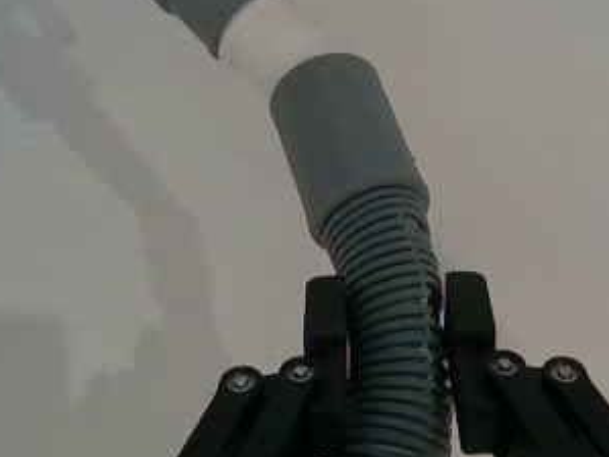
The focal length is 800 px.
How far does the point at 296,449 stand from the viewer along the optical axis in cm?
14.5

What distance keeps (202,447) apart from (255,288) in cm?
15.1

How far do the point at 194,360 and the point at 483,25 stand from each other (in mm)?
191

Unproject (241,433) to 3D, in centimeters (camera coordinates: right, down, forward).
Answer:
(-1.1, 3.7, 14.6)

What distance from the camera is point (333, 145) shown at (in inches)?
6.77

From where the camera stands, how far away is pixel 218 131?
31.0 centimetres

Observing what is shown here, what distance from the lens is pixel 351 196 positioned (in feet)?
0.558

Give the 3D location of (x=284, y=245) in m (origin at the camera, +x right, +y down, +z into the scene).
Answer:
(-0.007, 0.006, 0.297)

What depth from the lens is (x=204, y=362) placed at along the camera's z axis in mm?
280

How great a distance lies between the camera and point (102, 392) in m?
0.274

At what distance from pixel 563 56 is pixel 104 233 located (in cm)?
20.7

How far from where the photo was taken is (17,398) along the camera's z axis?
0.269 meters

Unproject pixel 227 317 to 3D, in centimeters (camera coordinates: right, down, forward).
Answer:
(-2.7, 3.1, 28.6)

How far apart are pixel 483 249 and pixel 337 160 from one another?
0.536 feet

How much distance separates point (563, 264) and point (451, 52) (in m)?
0.104

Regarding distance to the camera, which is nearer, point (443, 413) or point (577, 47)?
point (443, 413)

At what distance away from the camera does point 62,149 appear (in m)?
0.298

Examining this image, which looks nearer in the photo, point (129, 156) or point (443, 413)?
point (443, 413)

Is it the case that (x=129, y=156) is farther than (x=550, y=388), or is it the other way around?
(x=129, y=156)

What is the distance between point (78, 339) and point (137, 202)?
0.172 feet

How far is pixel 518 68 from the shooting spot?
1.124 feet
